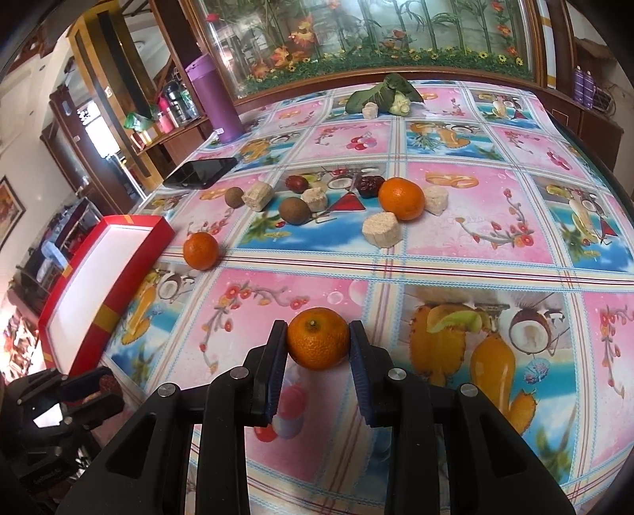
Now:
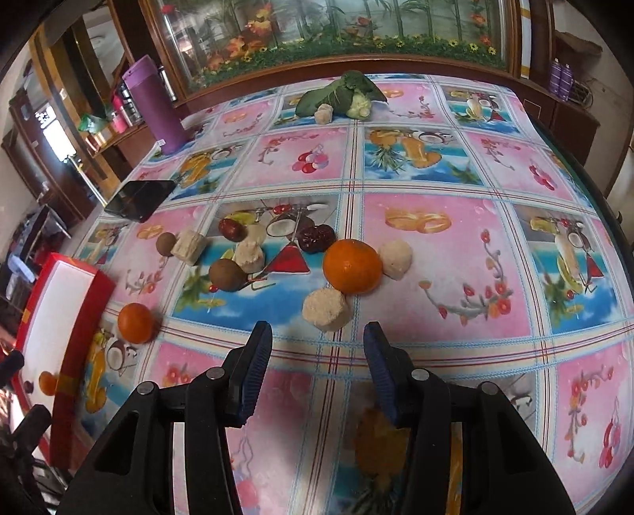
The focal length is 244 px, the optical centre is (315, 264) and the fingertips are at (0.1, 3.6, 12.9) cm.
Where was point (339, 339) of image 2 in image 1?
[392, 253]
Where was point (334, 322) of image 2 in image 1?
[389, 232]
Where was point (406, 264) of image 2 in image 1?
[444, 204]
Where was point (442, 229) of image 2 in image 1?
[471, 186]
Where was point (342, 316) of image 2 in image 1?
[395, 231]
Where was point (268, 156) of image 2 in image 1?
[324, 140]
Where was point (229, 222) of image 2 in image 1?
[295, 177]
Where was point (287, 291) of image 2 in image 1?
[347, 223]
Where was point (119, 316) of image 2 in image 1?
[184, 247]
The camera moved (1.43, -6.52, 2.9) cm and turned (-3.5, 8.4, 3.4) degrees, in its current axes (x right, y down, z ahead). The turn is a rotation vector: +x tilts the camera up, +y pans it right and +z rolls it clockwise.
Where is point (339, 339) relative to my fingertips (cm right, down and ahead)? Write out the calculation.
Match in image 1: (392, 253)
Lens distortion: small
With the camera's turn undone = (392, 253) rotated by (3.5, -8.4, -3.4) degrees = (353, 235)
Shift in y = 235 - 339 = -104 px
Pixels from centre = 235 - 264 = -29 px
Depth = (focal length · move down - pixels from centre · move ahead) / shift = (244 · (-6.52) - (-29) · 2.9) / (-104) = (-1590.88 - (-84.1)) / (-104) = -1506.78 / (-104) = 14.5 cm
Right of the camera ≈ 1.5 cm
Down from the camera ≈ 4.6 cm
From the fingertips = (right, down, depth) - fingertips = (1.5, 4.6, 14.5) - (0.1, 3.6, 12.9) = (1.4, 1.0, 1.6) cm
If I closed now, would that point be between the fingertips? maybe
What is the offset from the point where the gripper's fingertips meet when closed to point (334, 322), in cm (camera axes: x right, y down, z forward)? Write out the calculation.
Match in image 1: (389, 232)
Lens distortion: small
With the camera's turn undone = (389, 232) rotated by (3.5, -8.4, -3.4) degrees = (350, 215)
Shift in y = 215 - 322 = -107 px
Pixels from centre = 215 - 264 = -49 px
Depth = (focal length · move down - pixels from centre · move ahead) / shift = (244 · (-6.52) - (-49) · 2.9) / (-107) = (-1590.88 - (-142.1)) / (-107) = -1448.78 / (-107) = 13.5 cm
Right of the camera = (x - centre x) · depth / focal length = (334 - 315) · 13.5 / 244 = 1.1 cm
Down from the camera = (y - centre y) · depth / focal length = (322 - 264) · 13.5 / 244 = 3.2 cm
From the fingertips = (right, down, depth) - fingertips = (1.1, 3.2, 13.5) - (0.1, 3.6, 12.9) = (1.0, -0.4, 0.6) cm
If I closed now, would that point be between the fingertips? maybe
